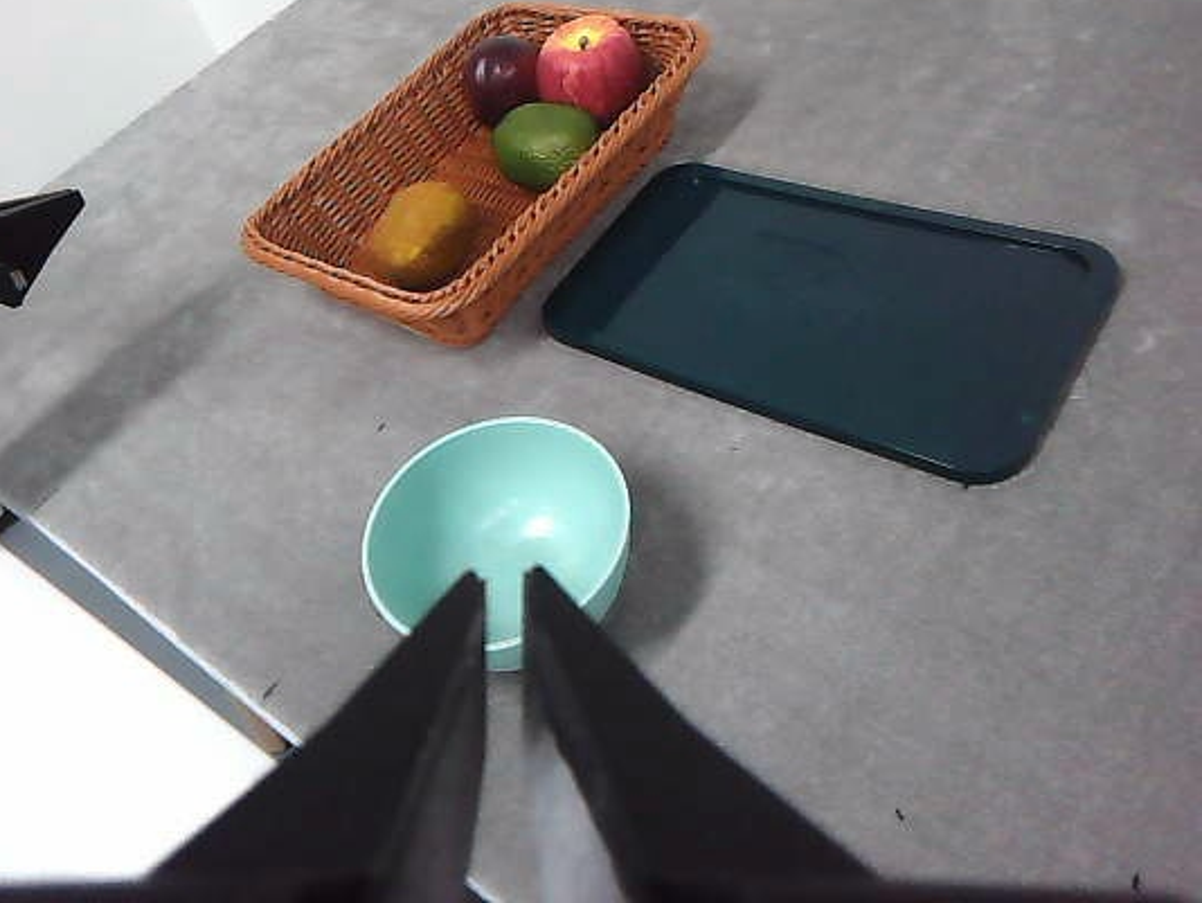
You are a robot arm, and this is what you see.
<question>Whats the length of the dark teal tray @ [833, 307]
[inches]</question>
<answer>10.6</answer>
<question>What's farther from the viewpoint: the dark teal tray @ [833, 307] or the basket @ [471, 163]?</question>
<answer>basket</answer>
